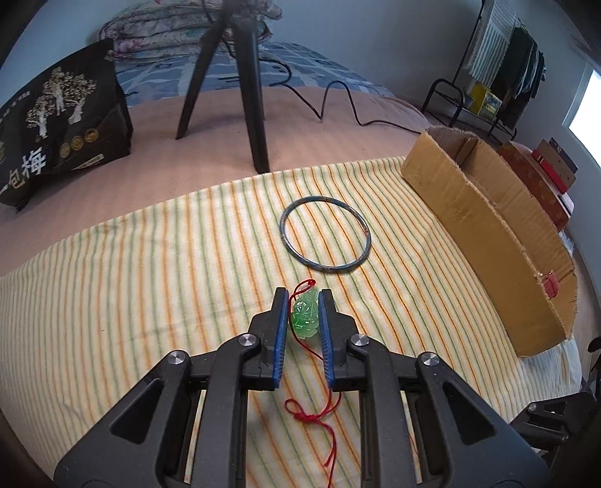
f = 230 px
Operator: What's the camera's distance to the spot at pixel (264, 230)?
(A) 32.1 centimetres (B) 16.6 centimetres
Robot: (B)
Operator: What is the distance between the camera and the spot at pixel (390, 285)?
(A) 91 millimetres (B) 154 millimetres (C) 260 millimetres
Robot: (B)
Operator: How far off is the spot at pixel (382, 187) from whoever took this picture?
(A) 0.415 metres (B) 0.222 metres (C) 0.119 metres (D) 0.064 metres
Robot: (B)
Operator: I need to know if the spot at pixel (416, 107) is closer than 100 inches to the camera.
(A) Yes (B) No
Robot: (A)
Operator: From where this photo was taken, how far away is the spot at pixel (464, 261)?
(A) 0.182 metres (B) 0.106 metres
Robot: (A)
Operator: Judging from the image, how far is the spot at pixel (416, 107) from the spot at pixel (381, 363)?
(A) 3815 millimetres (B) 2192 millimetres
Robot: (B)
